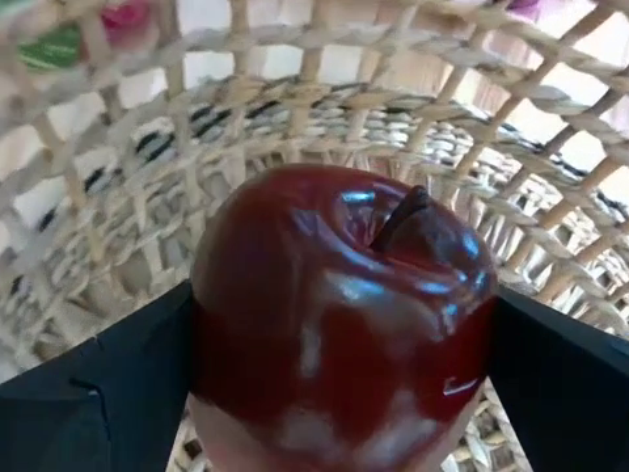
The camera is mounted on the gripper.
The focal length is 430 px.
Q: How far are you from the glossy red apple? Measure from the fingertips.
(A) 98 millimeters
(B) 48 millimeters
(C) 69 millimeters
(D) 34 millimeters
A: D
